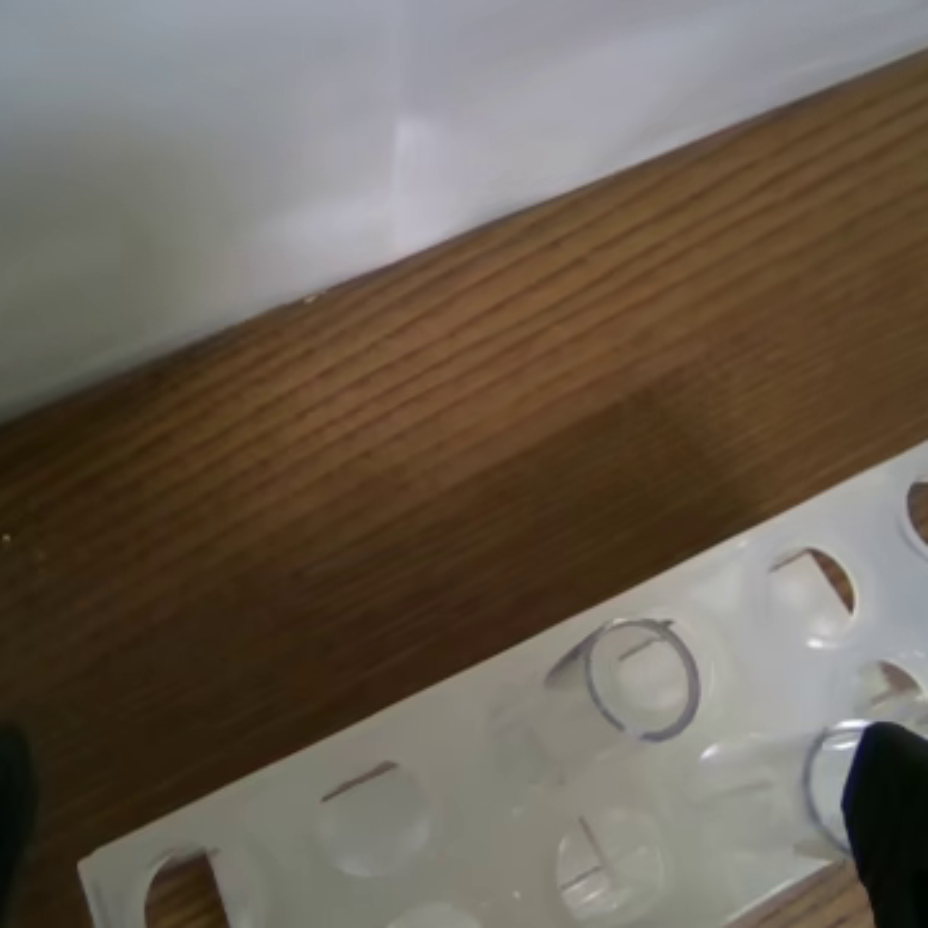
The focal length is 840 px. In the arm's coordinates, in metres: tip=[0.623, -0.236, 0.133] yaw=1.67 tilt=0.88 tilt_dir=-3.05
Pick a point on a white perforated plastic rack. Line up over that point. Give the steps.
White perforated plastic rack: at (522, 800)
Spot straight below the gripper: (433, 793)
Gap right in the image ≈ 0.015 m
Gap up in the image ≈ 0.000 m
Image right, in the arm's axes = (cos(yaw), sin(yaw)) = (cos(1.67), sin(1.67)) = (-0.099, 0.995)
Image up, in the arm's axes = (-sin(yaw), cos(yaw)) = (-0.995, -0.099)
Move = gap right × image right + gap up × image up = 0.015 × (-0.099, 0.995) + 0.000 × (-0.995, -0.099) = (-0.001, 0.015) m
New position = tip + move = (0.623, -0.236) + (-0.001, 0.015) = (0.622, -0.221) m
Distance to move = √((-0.001)² + 0.015²) = 0.015 m
Lined up before moving (within 0.02 m)? 0.015 < 0.02, so yes
